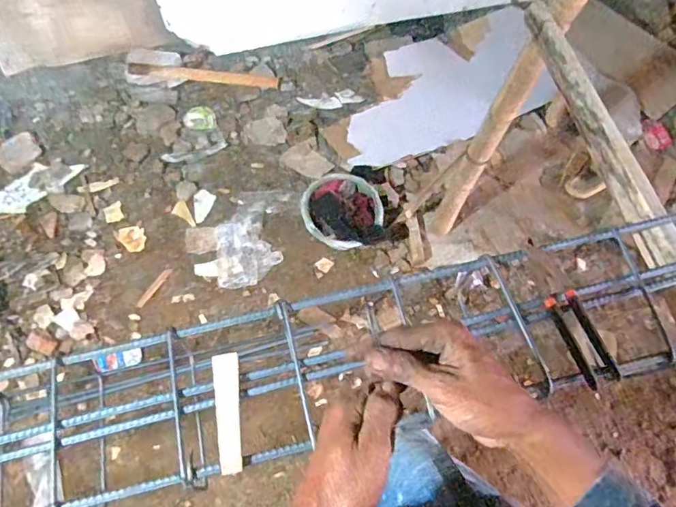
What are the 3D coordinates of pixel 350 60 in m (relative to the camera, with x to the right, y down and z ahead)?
(0.052, -0.794, 2.001)

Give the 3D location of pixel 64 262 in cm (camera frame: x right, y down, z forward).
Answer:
(-86.9, 2.7, 154.1)

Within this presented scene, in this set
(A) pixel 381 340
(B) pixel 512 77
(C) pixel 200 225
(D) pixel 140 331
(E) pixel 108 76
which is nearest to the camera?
(A) pixel 381 340

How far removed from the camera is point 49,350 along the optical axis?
1402 millimetres

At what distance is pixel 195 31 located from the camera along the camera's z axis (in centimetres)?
189.4

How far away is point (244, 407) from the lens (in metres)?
1.275

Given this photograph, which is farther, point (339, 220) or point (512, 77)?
point (339, 220)

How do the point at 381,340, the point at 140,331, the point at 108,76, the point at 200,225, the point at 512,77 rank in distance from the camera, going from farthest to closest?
the point at 108,76
the point at 200,225
the point at 140,331
the point at 512,77
the point at 381,340

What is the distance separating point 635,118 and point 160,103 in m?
1.825

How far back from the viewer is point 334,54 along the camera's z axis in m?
2.012

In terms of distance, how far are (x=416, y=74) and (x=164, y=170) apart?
1.062 meters

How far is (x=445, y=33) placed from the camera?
208.4cm

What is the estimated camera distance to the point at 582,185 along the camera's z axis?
1.640 metres

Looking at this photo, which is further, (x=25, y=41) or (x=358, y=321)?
(x=25, y=41)

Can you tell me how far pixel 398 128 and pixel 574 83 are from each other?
100.6 centimetres

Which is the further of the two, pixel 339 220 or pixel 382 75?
pixel 382 75

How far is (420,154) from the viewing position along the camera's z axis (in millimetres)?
1798

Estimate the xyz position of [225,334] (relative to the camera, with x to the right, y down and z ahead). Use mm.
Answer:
(-334, 239, 1437)

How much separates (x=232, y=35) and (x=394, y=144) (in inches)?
32.19

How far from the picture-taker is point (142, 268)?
1.562 metres

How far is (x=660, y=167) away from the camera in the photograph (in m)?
1.827

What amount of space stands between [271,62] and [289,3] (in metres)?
0.268

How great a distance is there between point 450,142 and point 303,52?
0.719 metres
